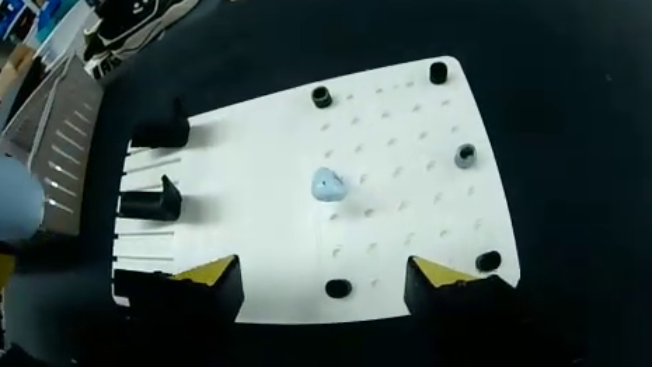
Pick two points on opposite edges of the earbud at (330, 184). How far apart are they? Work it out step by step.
True size ≈ 1.8 cm
Edge pixels: (311, 184), (347, 184)
Size in pixels = 347 - 311 = 36 px
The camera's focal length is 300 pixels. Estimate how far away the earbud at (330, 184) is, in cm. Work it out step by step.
Distance from the camera = focal length × true size / size in pixels = 300 × 1.8 / 36 = 15.0 cm
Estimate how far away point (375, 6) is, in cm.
24.4
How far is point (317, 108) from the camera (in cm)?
20.2
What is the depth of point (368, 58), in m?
0.219
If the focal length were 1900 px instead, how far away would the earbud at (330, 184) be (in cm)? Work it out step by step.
Distance from the camera = focal length × true size / size in pixels = 1900 × 1.8 / 36 = 95.0 cm
